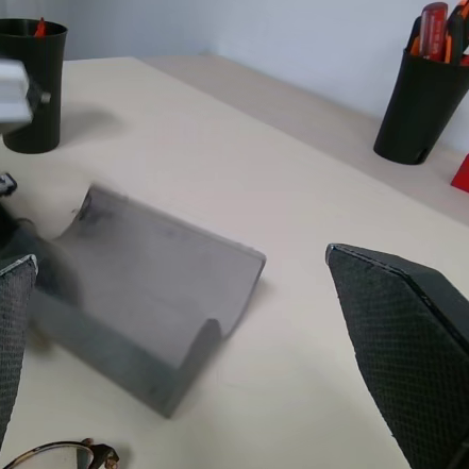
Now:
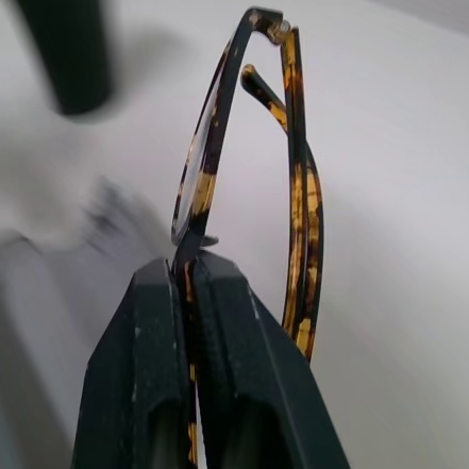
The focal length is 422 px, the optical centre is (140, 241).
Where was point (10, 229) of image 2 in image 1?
out of view
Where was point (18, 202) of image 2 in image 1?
out of view
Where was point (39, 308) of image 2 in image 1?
out of view
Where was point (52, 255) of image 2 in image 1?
out of view
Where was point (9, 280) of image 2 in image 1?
out of view
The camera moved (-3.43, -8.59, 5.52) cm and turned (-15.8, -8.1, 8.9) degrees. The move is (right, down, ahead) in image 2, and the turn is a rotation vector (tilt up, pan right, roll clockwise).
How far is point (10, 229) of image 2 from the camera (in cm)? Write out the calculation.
Match in image 1: out of view, so can't triangulate
Estimated depth ≈ 28.2 cm
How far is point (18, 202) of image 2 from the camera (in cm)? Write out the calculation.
Match in image 1: out of view, so can't triangulate
Estimated depth ≈ 29.7 cm
